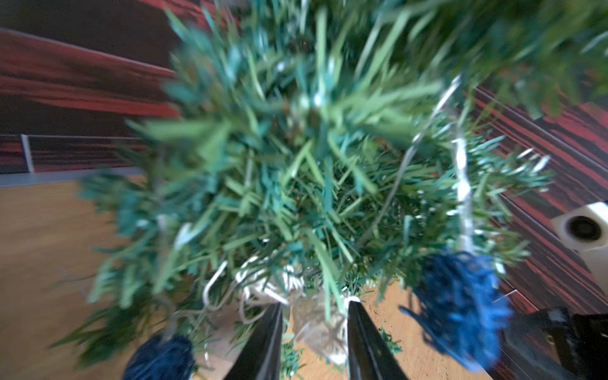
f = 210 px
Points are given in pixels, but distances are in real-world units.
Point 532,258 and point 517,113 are 10.0 inches apart.
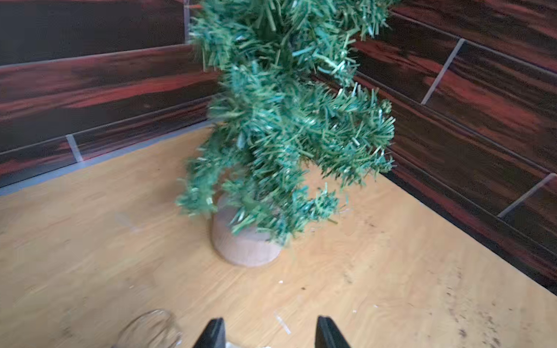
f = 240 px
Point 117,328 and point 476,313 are 19.5 inches apart.
